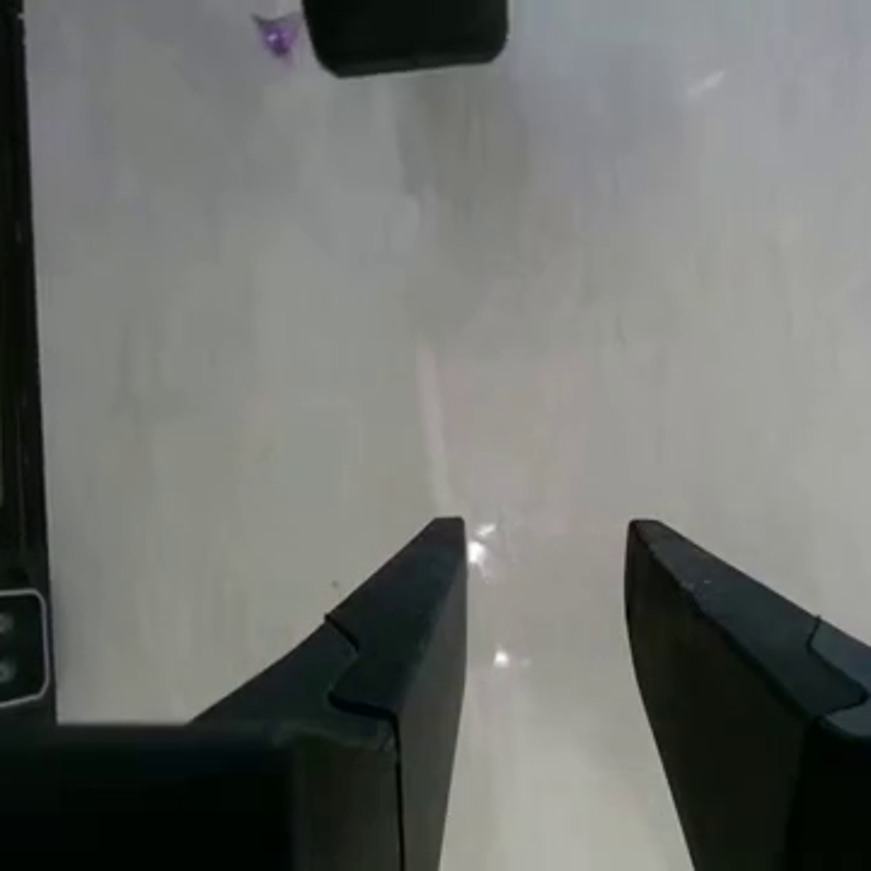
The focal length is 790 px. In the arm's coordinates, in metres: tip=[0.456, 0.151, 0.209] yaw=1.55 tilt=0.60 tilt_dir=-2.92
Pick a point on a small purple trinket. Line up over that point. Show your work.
Small purple trinket: at (286, 37)
Spot straight below the gripper: (597, 593)
Offset right in the picture ≈ -0.132 m
Offset up in the picture ≈ 0.248 m
Picture right, in the arm's axes = (cos(yaw), sin(yaw)) = (cos(1.55), sin(1.55)) = (0.021, 1.000)
Picture up, in the arm's axes = (-sin(yaw), cos(yaw)) = (-1.000, 0.021)
Move = offset right · picture right + offset up · picture up = -0.132 · (0.021, 1.000) + 0.248 · (-1.000, 0.021) = (-0.251, -0.127) m
New position = tip + move = (0.456, 0.151) + (-0.251, -0.127) = (0.205, 0.024) m
Length of the move = √((-0.251)² + (-0.127)²) = 0.281 m
Lined up before moving (within 0.02 m)? 0.281 ≥ 0.02, so no
